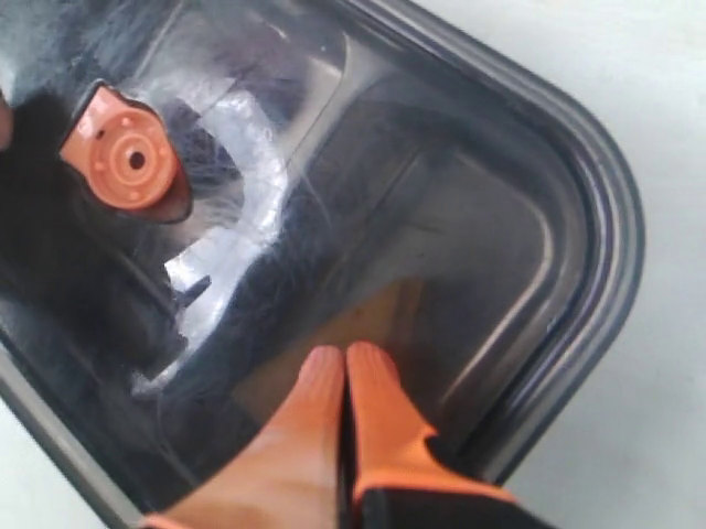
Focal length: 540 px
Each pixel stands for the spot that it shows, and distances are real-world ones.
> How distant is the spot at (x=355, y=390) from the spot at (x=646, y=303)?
11.5 centimeters.
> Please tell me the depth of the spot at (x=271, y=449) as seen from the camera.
7.6 centimeters.
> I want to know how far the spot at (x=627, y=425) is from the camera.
16.7 centimeters.
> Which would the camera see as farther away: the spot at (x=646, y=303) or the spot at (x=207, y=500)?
The spot at (x=646, y=303).
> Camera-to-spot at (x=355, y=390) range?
9.6 centimeters.
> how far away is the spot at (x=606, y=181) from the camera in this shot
11.7 centimeters.
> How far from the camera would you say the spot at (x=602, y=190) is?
11.7 centimeters.
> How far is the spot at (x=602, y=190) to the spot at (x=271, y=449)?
8.6 centimeters.
